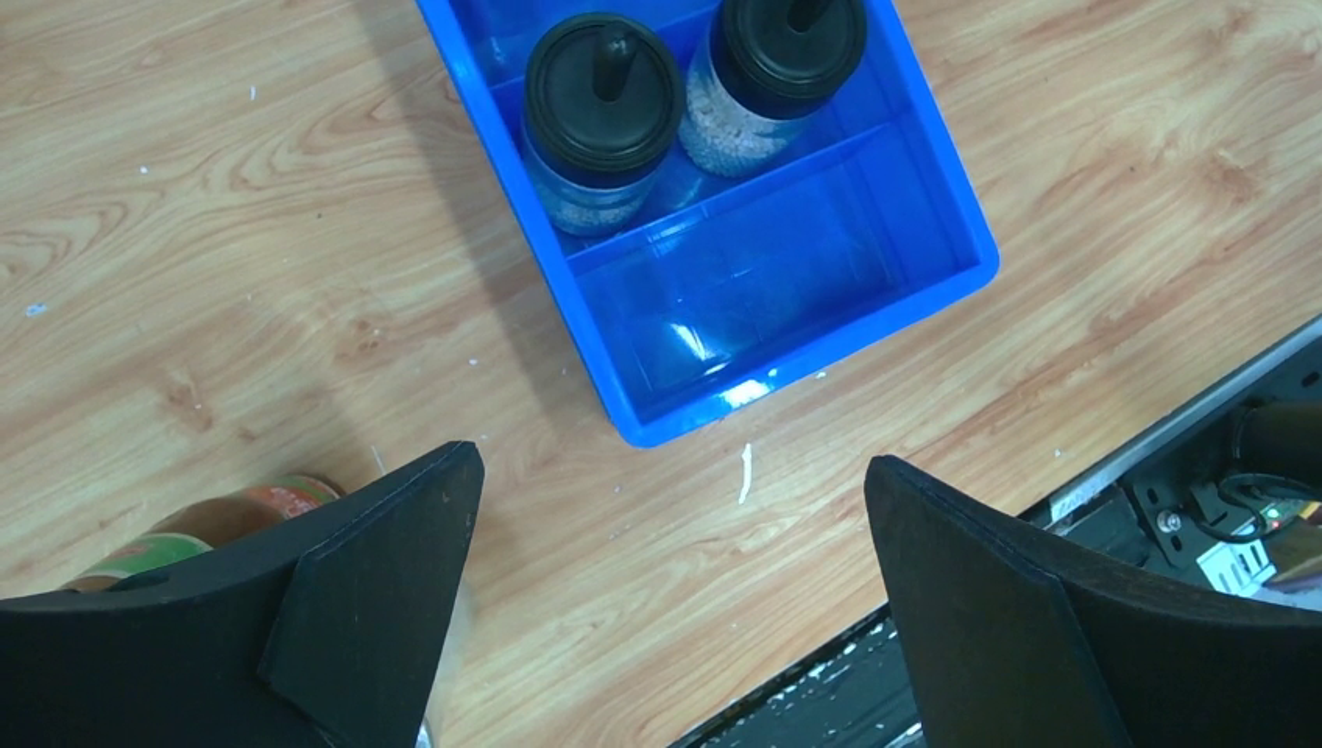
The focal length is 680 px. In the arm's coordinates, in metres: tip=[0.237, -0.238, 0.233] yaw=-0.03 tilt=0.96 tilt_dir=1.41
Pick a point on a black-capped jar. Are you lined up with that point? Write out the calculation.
Black-capped jar: pixel (604, 84)
Going straight down, the gripper lands at: (601, 443)
Offset right in the picture ≈ -0.013 m
Offset up in the picture ≈ 0.130 m
Picture right, in the arm's axes = (cos(yaw), sin(yaw)) = (cos(-0.03), sin(-0.03)) = (1.000, -0.030)
Picture up, in the arm's axes = (-sin(yaw), cos(yaw)) = (0.030, 1.000)
Move = offset right × picture right + offset up × picture up = -0.013 × (1.000, -0.030) + 0.130 × (0.030, 1.000) = (-0.009, 0.130) m
New position = tip + move = (0.237, -0.238) + (-0.009, 0.130) = (0.228, -0.108) m
Length of the move = √((-0.009)² + 0.130²) = 0.130 m
Lined up (within 0.02 m)? 0.130 ≥ 0.02, so no
